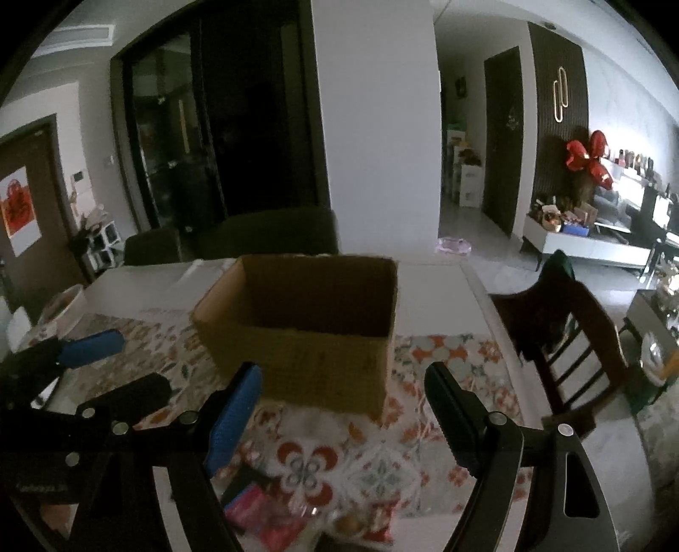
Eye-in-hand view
Depth estimate for point 452,299, please. Roughly is fine. It's roughly 0.5 metres from the lens.
How far into the scene is point 197,125, counting from the camera? Roughly is fine. The camera is 1.2 metres from point 197,125.
From the camera, how far is point 240,299? Roughly is fine. 0.4 metres, roughly.
